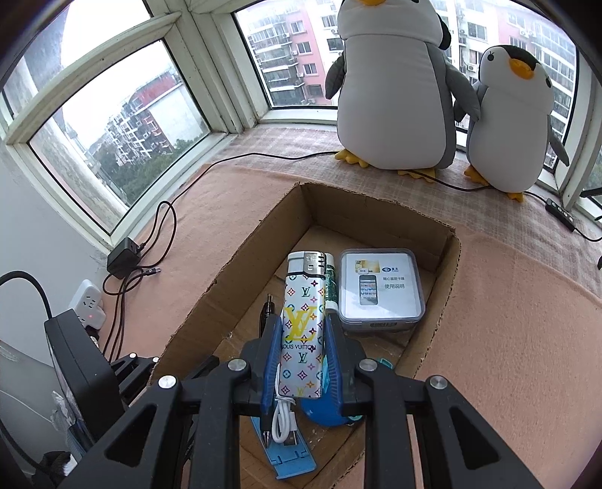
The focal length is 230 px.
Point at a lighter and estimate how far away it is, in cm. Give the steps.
Pixel: (303, 331)
Edges: (282, 322), (323, 326)
Size in the image = sqrt((323 - 282)^2 + (326 - 322)^2) = 41 px
Physical size ≈ 2.0 cm
Distance from the camera = focal length * physical size / size in the image = 230 * 2.0 / 41 = 11.2 cm
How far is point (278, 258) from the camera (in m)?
0.25
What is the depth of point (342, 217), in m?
0.24
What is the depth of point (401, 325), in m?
0.17
